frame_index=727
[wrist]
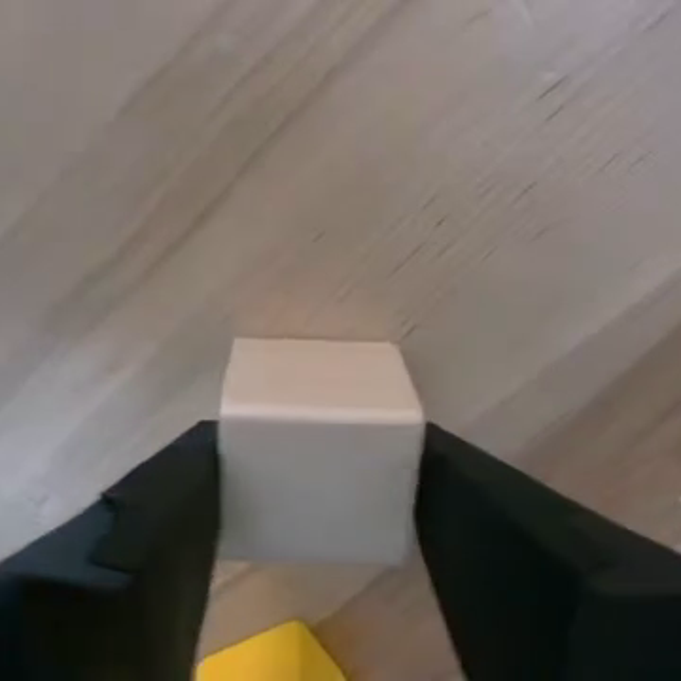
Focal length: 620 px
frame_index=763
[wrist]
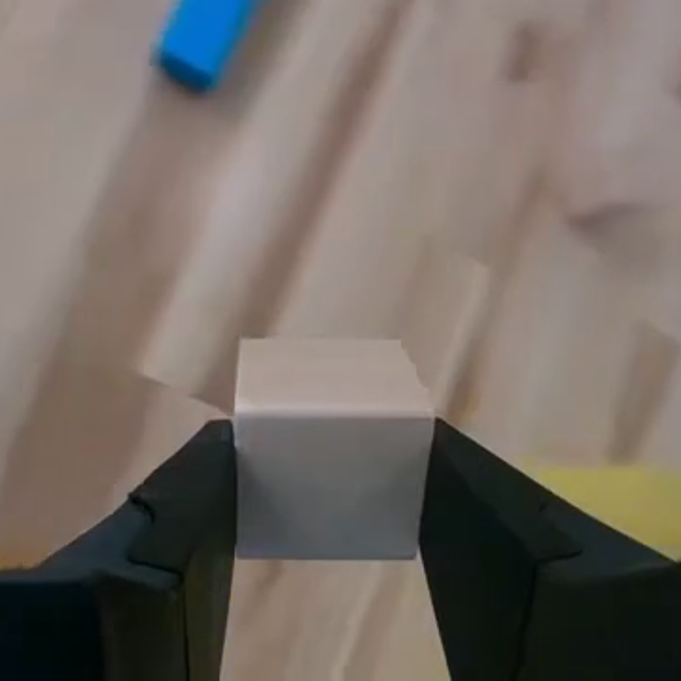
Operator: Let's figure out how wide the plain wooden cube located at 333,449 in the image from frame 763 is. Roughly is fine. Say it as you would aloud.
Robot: Three centimetres
